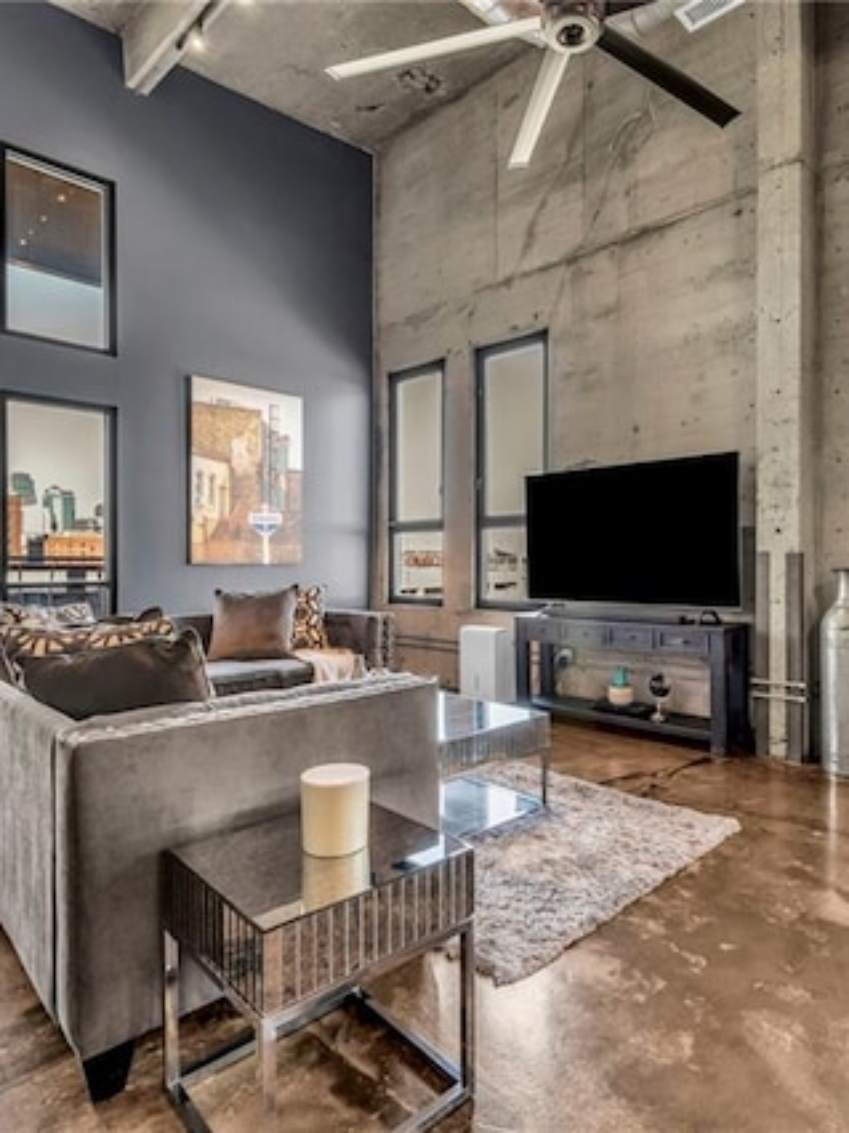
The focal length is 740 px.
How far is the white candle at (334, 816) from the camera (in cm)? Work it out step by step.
Opposite edges: (334, 762), (334, 858)
True size ≈ 19.7 cm
Apparent size = 858 - 762 = 96 px
Distance from the camera = focal length * true size / apparent size = 740 * 19.7 / 96 = 151.9 cm
